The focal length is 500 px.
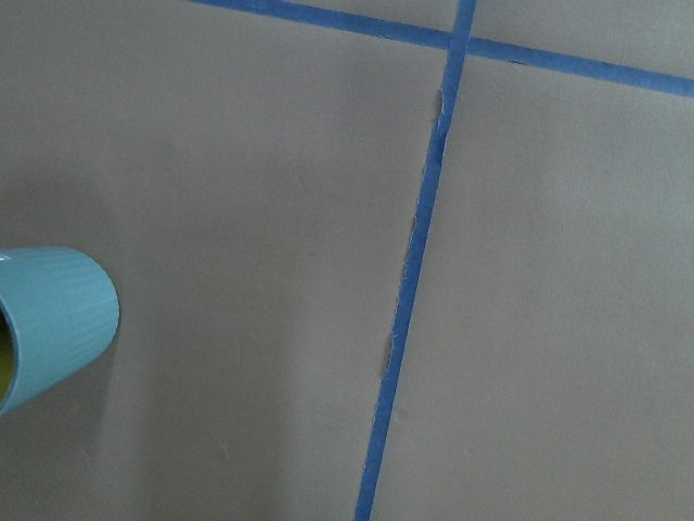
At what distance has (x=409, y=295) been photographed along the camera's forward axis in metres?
0.311

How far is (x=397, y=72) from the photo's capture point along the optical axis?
298 millimetres

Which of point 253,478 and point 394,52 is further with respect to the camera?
point 253,478

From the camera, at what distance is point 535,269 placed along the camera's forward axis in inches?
12.18

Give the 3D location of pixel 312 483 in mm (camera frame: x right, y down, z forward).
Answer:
(-23, 145, 323)

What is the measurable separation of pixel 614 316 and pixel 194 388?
26.7 cm

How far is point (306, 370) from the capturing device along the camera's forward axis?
316 mm

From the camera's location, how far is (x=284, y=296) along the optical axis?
1.022 ft

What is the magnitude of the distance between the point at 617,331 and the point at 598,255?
0.050 metres

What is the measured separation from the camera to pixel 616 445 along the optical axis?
1.050 ft

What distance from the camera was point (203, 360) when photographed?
0.316m

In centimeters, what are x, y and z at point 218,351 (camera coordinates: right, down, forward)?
(-8.2, 5.8, 31.5)

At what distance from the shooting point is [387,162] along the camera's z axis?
303mm

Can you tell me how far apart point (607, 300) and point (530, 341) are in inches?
2.12

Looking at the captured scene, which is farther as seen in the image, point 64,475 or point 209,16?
point 64,475

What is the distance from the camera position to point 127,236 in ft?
1.013

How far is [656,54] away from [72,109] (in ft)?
1.152

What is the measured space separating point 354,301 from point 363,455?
0.100 m

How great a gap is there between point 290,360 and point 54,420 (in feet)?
0.512

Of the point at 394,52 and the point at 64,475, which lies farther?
the point at 64,475

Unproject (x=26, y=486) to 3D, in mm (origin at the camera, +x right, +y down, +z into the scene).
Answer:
(-209, 148, 323)
